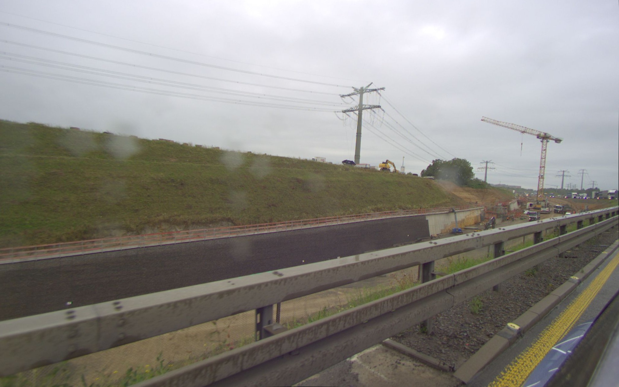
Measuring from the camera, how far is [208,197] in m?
50.6

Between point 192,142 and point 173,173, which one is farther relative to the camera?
point 192,142

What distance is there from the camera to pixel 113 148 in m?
54.2

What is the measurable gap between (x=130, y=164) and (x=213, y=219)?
16074 mm

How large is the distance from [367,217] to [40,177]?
51.0m

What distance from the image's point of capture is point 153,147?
58.9m

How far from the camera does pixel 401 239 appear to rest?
69404 mm

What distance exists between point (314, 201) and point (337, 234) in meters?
8.79

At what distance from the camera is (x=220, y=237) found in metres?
42.7

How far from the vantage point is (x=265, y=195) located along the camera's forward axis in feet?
188

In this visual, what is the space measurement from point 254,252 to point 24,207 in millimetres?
27189

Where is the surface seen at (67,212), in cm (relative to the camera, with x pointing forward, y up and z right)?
(3809, -254, -2836)

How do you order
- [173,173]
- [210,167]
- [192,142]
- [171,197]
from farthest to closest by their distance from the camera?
1. [192,142]
2. [210,167]
3. [173,173]
4. [171,197]

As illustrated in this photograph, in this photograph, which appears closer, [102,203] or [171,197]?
[102,203]

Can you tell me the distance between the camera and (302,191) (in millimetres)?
63747

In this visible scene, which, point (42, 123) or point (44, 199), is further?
point (42, 123)

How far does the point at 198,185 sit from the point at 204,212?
677 cm

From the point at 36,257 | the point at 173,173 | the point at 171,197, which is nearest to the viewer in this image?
the point at 36,257

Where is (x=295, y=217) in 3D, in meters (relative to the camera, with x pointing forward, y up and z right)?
(54.99, -4.50, -1.78)

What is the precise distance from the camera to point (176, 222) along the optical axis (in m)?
43.5

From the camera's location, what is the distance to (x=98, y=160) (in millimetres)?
47519

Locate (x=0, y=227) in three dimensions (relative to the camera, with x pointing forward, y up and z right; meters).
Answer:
(33.31, -3.82, -31.77)

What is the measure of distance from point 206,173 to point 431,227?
55559 millimetres
